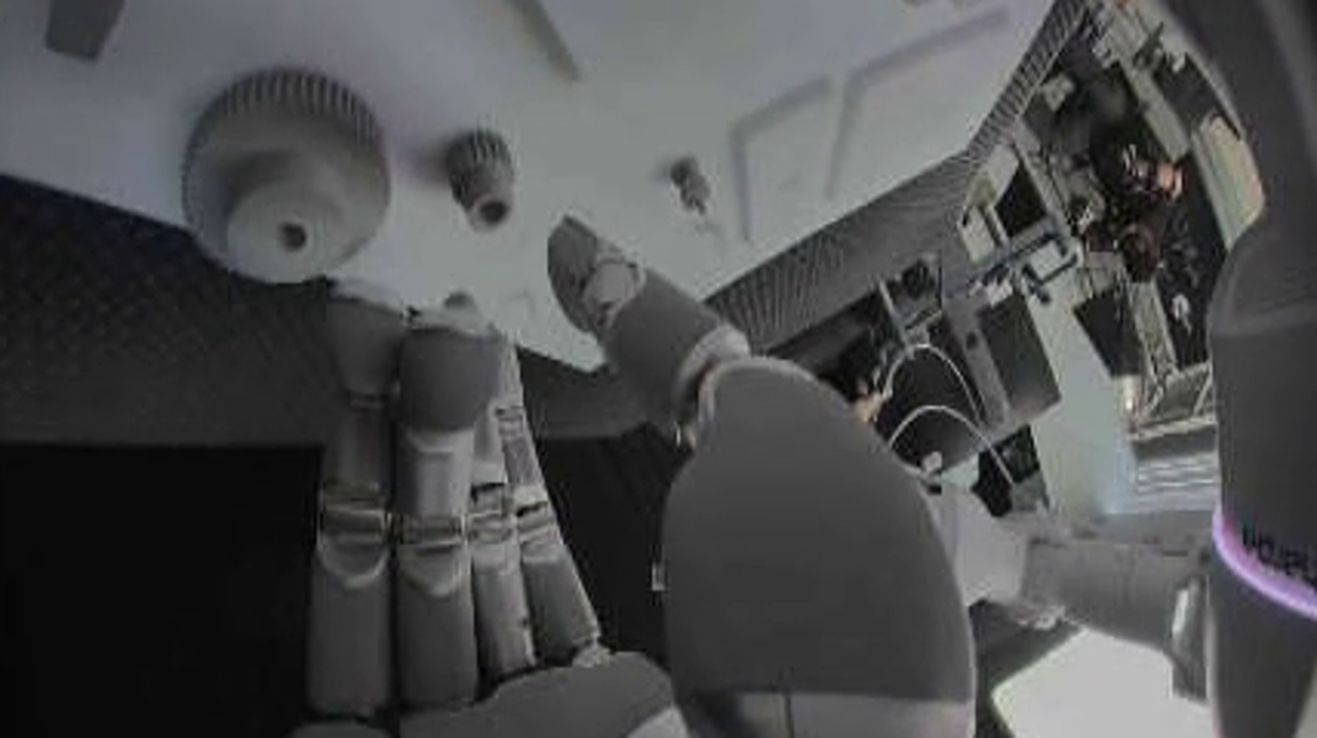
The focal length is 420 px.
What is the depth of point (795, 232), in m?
0.28
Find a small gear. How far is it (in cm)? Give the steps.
Location: (475, 173)
Edges: (480, 130), (480, 229)
Size in pixels = 229 - 130 = 99 px
True size: about 2.8 cm
Distance from the camera = focal length * true size / size in pixels = 420 * 2.8 / 99 = 11.9 cm
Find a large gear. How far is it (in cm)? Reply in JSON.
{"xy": [284, 173], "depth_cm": 7.6}
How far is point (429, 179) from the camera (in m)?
0.13
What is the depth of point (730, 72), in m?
0.13
